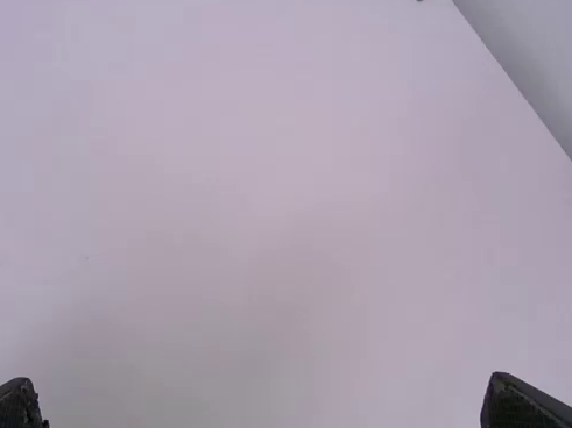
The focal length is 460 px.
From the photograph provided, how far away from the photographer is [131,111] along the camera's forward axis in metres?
0.220

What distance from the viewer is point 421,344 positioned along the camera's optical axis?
0.256 m

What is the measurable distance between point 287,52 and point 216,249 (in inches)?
4.92

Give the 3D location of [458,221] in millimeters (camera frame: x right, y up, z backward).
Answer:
(107, -5, -290)

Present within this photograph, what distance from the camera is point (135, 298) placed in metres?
0.199

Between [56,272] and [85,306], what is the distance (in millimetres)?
19

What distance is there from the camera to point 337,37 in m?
0.287

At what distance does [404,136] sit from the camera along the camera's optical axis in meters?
0.290

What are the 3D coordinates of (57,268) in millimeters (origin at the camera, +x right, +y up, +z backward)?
(-98, -23, -189)

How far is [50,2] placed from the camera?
0.217m

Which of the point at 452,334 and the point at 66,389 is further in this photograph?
the point at 452,334

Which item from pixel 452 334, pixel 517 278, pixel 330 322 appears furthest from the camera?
pixel 517 278

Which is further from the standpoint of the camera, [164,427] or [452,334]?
[452,334]

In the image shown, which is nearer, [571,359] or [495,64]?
[571,359]

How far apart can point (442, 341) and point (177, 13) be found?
233mm

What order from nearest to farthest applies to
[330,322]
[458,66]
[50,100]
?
[50,100] < [330,322] < [458,66]

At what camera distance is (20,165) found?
19.3 cm

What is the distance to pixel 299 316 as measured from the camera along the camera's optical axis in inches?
9.04

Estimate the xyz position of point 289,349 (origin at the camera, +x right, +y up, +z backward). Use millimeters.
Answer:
(2, -67, -223)

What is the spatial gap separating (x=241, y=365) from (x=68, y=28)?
0.598 feet

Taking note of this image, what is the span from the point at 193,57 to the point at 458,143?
0.178 metres

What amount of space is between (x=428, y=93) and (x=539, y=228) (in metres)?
0.121

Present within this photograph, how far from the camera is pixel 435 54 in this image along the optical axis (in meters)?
0.320
